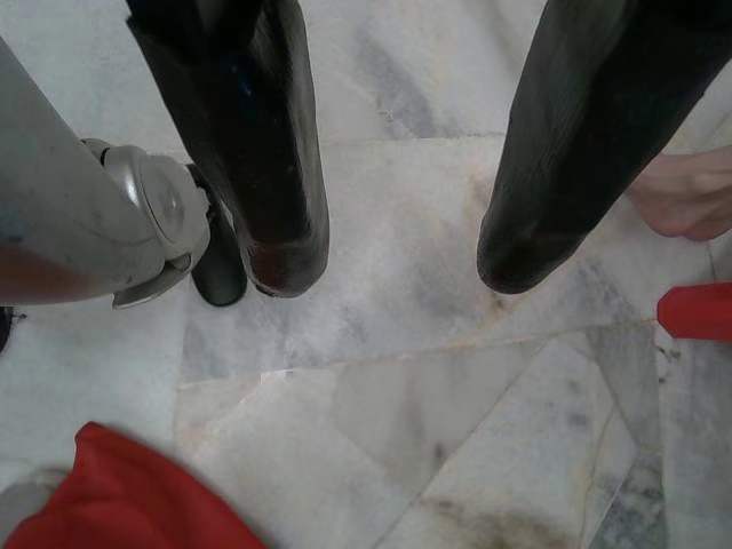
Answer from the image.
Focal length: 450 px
Query: I'd like to know which is nearer the camera: the point at (110, 518) or the point at (66, 263). Format: JSON
Result: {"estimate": "point at (66, 263)"}
Query: What's the depth of the point at (483, 305) in this frame? Measure in meters. Roughly is fine. Format: JSON
Result: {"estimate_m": 0.67}
Query: What depth would a depth sensor at the camera report for the point at (550, 249)? Measure in meters. Roughly is fine. Format: JSON
Result: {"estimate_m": 0.08}
Query: please estimate depth for the point at (699, 380)
Measure in meters. Roughly is fine. Format: JSON
Result: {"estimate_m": 0.73}
Query: The point at (112, 422) vs the point at (102, 280), which is nearer the lens? Format: JSON
Result: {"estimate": "point at (102, 280)"}
Query: Give the 3D distance separating the point at (66, 263) and the point at (112, 422). Measure in meters. Roughly is fine. Format: JSON
Result: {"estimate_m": 0.47}
